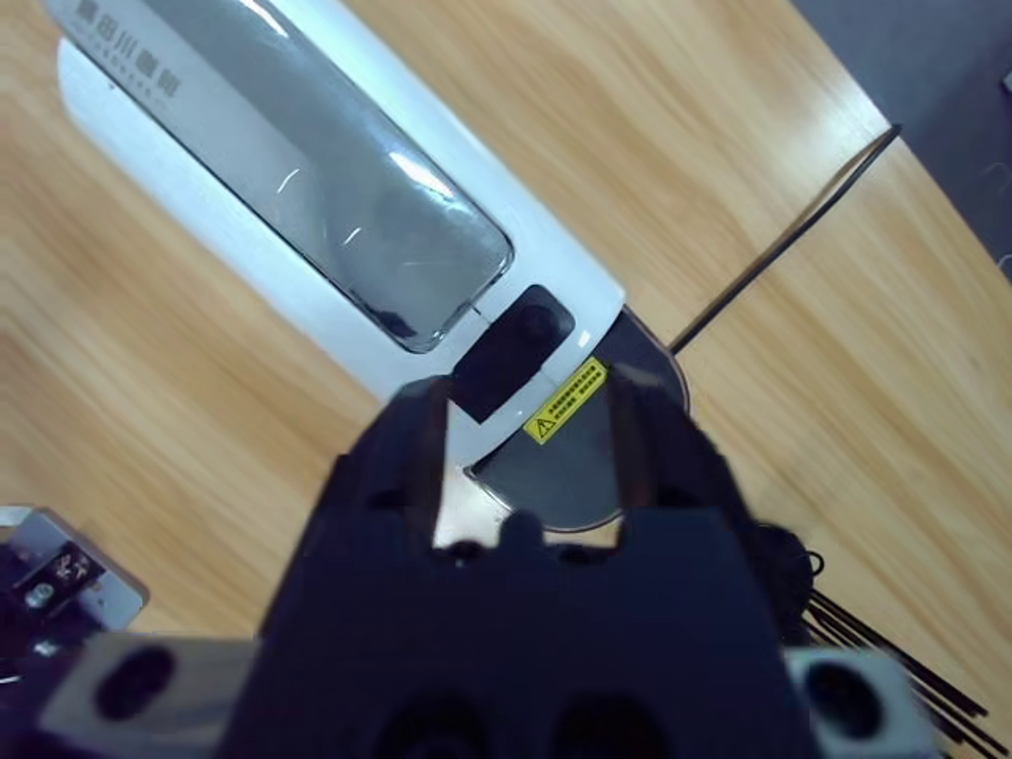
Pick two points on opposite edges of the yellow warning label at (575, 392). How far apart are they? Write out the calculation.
Actual span ≈ 4.5 cm
Endpoints: (532, 437), (601, 365)
Span in pixels = √((601 - 532)² + (437 - 365)²) = 100 px
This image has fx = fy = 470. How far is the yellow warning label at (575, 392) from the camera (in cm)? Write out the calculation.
Depth = focal length × actual span / span in pixels = 470 × 4.5 / 100 = 21.1 cm
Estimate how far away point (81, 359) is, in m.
0.344
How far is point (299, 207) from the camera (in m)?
0.145
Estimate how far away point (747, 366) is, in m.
0.393
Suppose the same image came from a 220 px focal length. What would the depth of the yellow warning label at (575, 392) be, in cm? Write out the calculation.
Depth = focal length × actual span / span in pixels = 220 × 4.5 / 100 = 9.9 cm
